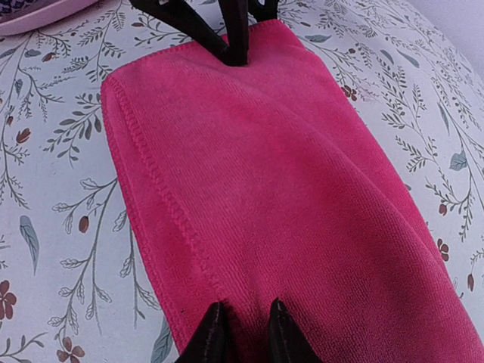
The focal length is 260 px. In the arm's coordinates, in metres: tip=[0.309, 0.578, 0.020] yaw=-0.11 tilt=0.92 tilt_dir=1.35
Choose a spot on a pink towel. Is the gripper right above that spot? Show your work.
Pink towel: at (265, 196)
Going straight down, the gripper lands at: (246, 311)
Gap right in the picture: about 0.009 m
Gap up in the picture: about 0.049 m
Picture right, in the arm's axes = (cos(yaw), sin(yaw)) = (cos(-0.11), sin(-0.11)) = (0.994, -0.110)
Picture up, in the arm's axes = (-sin(yaw), cos(yaw)) = (0.110, 0.994)
Move = gap right * picture right + gap up * picture up = 0.009 * (0.994, -0.110) + 0.049 * (0.110, 0.994) = (0.014, 0.048) m
New position = tip + move = (0.309, 0.578) + (0.014, 0.048) = (0.323, 0.626) m
Distance to move = sqrt(0.014^2 + 0.048^2) = 0.050 m
Lined up (within 0.02 m)? 0.050 >= 0.02, so no
